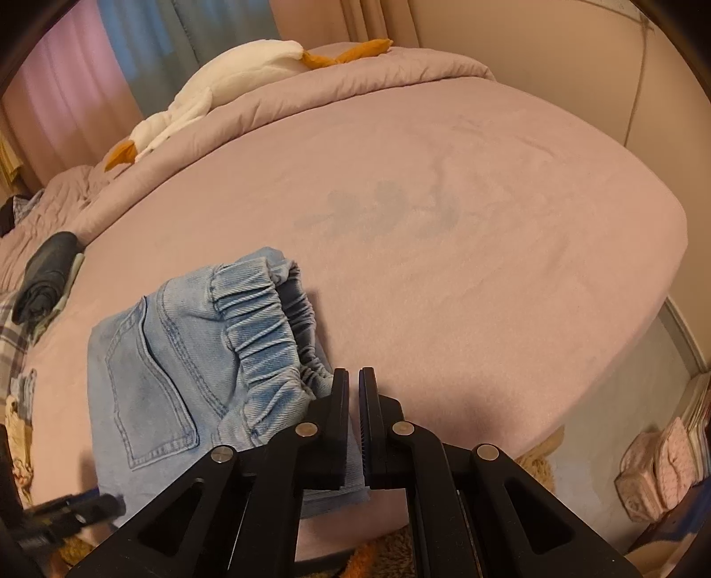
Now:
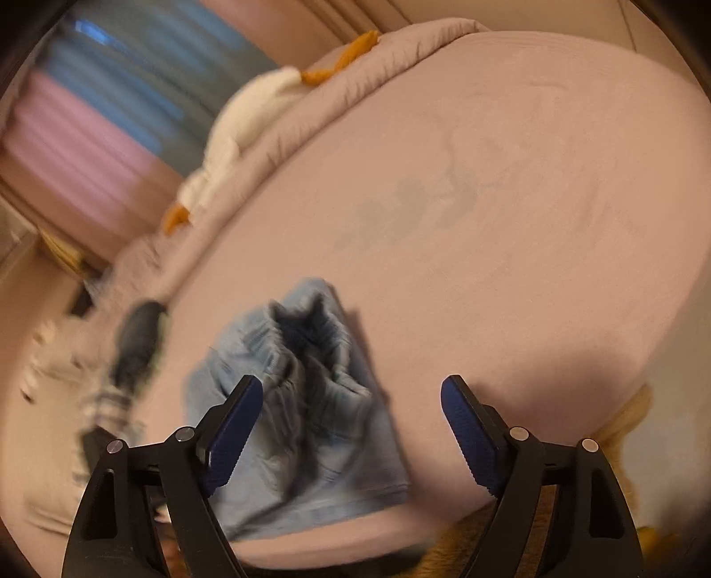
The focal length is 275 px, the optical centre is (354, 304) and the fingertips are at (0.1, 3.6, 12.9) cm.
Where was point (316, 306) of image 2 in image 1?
[288, 278]
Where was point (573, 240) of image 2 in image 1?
[539, 282]
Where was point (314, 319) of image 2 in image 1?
[281, 291]
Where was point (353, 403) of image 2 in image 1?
[324, 390]
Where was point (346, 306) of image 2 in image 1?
[305, 287]
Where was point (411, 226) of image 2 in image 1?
[388, 227]
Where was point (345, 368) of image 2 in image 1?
[314, 352]
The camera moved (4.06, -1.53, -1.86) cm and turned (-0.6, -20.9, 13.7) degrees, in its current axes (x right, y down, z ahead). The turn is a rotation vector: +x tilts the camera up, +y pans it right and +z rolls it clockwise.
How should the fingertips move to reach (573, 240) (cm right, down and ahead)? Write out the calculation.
In image 1: (539, 282)
Lens distortion: large, but it has little effect on this depth
Without the rotation = (539, 282) rotated by (0.6, 20.9, -13.7) degrees = (725, 192)
Disparity in x = 725 - 573 = 152 px
Pixels from centre = 725 - 354 = 371 px
Depth = (focal length * move right - pixels from centre * move ahead) / disparity = (275 * 4.06 - 371 * (-1.86)) / 152 = (1116.5 - (-690.06)) / 152 = 1806.56 / 152 = 11.9 cm
Right of the camera: about 12.7 cm
Down from the camera: about -3.7 cm
Offset = (right, down, depth) - fingertips = (12.7, -3.7, 11.9) - (0.1, 3.6, 12.9) = (12.6, -7.3, -1.0) cm
Would the fingertips close on that exact spot? no
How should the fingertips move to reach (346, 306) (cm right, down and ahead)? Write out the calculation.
In image 1: (305, 287)
Lens distortion: small
Without the rotation = (305, 287) rotated by (0.6, 20.9, -13.7) degrees = (402, 284)
Disparity in x = 402 - 346 = 56 px
Pixels from centre = 402 - 354 = 48 px
Depth = (focal length * move right - pixels from centre * move ahead) / disparity = (275 * 4.06 - 48 * (-1.86)) / 56 = (1116.5 - (-89.28)) / 56 = 1205.78 / 56 = 21.5 cm
Right of the camera = (x - centre x) * depth / focal length = (346 - 354) * 21.5 / 275 = -0.6 cm
Down from the camera = (y - centre y) * depth / focal length = (306 - 304) * 21.5 / 275 = 0.2 cm
Offset = (right, down, depth) - fingertips = (-0.6, 0.2, 21.5) - (0.1, 3.6, 12.9) = (-0.7, -3.4, 8.6) cm
Would the fingertips close on that exact spot? no
